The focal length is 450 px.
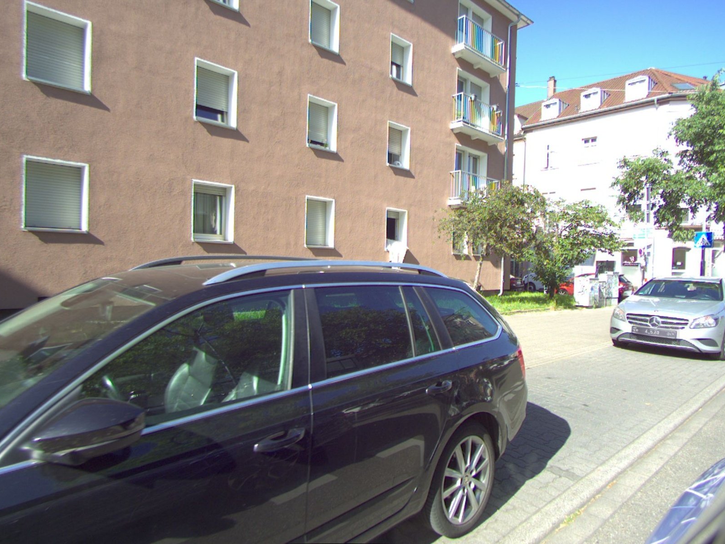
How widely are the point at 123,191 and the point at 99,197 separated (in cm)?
48

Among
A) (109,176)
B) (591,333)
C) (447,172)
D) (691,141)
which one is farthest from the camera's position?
(447,172)

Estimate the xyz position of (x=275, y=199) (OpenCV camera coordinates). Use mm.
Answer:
(-2329, -1882, 11918)

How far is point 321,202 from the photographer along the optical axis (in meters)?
13.4

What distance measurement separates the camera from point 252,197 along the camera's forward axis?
11.4 meters

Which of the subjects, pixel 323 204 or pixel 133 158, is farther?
pixel 323 204

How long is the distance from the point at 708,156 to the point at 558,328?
22.8 ft

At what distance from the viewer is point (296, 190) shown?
40.7ft

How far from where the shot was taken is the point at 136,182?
9.48 m

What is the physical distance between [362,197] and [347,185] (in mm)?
701

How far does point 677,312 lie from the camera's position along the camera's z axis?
813 centimetres

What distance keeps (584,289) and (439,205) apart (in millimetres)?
6180

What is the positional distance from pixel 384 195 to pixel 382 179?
0.47 m

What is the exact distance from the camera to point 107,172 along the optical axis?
9072 millimetres

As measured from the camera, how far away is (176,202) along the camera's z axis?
1009 cm

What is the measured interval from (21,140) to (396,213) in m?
10.8

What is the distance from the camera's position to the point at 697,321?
792cm

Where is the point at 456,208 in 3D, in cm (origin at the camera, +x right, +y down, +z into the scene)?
(296, -195, 1448)

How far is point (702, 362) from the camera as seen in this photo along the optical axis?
763cm

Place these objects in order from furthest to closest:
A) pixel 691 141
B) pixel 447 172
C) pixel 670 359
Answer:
pixel 447 172 > pixel 691 141 > pixel 670 359

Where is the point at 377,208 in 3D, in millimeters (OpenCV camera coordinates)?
(463, -1976, 14579)

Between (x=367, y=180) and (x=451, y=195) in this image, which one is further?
(x=451, y=195)

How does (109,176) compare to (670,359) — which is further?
(109,176)
